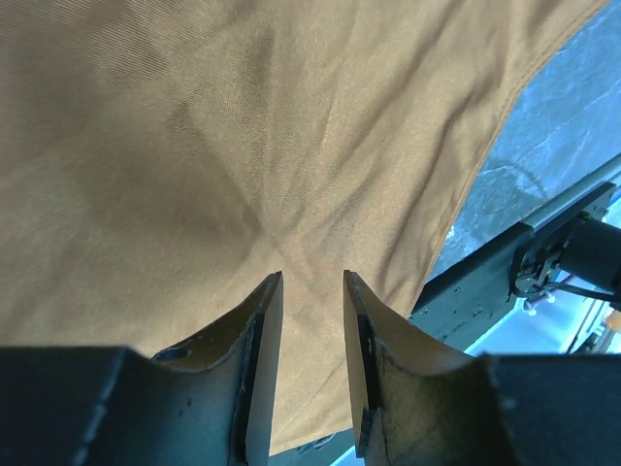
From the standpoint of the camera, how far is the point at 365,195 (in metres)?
0.189

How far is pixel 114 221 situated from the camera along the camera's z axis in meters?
0.120

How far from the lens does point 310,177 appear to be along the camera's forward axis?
0.162 m

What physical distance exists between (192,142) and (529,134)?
24.4cm

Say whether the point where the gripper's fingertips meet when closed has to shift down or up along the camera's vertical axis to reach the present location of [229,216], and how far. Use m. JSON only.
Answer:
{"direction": "up", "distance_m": 0.026}

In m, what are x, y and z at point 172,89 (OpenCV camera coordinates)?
(-0.043, -0.043, 0.113)

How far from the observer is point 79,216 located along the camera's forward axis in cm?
11.3

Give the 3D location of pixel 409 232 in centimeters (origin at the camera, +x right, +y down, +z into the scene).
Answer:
(5.7, -0.1, 22.9)

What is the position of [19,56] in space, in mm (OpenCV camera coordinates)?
(-70, -42, 89)

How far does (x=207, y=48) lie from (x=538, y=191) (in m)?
0.310

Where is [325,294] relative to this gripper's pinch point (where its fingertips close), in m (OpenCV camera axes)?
(0.007, 0.014, 0.056)

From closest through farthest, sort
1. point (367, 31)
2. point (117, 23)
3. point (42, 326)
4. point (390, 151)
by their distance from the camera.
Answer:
point (117, 23) < point (42, 326) < point (367, 31) < point (390, 151)

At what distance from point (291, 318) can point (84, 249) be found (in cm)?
10.6

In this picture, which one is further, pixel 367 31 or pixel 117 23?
pixel 367 31

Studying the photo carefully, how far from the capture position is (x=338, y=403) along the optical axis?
0.885 ft

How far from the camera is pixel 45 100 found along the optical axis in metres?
0.096

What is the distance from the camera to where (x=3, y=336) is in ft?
0.377

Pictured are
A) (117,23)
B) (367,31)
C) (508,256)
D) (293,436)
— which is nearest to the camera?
(117,23)

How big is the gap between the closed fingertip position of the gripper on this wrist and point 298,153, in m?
0.051

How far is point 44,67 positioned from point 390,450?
11.7cm

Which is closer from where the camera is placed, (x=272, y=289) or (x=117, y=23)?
(x=117, y=23)

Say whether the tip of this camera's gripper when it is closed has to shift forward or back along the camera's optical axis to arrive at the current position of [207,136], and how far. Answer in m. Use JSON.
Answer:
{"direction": "back", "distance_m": 0.023}

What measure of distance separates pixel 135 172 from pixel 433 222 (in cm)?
18.0

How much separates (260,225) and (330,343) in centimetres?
10.6

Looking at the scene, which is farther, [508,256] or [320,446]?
[508,256]

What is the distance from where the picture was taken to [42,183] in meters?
0.103

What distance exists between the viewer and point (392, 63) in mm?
161
